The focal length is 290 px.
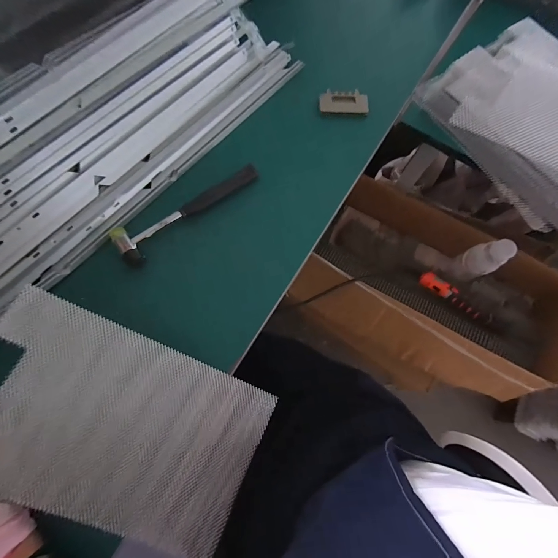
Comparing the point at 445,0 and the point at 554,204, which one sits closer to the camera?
the point at 554,204

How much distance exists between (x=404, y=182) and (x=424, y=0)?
0.393 m

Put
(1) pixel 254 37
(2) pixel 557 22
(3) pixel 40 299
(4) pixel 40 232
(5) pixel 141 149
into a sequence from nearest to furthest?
(3) pixel 40 299, (4) pixel 40 232, (5) pixel 141 149, (1) pixel 254 37, (2) pixel 557 22

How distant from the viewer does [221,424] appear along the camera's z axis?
14.46 inches

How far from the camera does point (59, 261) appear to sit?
400mm

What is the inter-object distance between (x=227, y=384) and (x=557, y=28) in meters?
1.010

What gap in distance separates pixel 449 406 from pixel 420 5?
4.617 ft

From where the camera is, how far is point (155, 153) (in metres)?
0.453

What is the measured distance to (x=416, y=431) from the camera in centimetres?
44.6

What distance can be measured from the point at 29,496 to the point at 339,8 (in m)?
1.045

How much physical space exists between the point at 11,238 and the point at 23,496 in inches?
11.64

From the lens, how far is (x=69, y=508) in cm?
31.5

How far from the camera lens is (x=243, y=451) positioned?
368mm

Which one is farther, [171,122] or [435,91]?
[435,91]

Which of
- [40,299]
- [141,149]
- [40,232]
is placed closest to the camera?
[40,299]

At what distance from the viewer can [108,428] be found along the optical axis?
0.329 meters

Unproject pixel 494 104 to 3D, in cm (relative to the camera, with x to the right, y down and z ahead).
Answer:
(33.7, -27.3, 45.2)

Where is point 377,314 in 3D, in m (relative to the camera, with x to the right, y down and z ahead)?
(0.222, 0.081, 0.651)

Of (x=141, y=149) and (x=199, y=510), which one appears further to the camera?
(x=141, y=149)

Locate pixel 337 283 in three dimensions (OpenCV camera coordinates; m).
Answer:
(0.131, 0.010, 0.644)

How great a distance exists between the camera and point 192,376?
37.0 cm

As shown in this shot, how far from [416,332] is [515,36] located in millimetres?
573

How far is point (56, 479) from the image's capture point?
1.022 ft
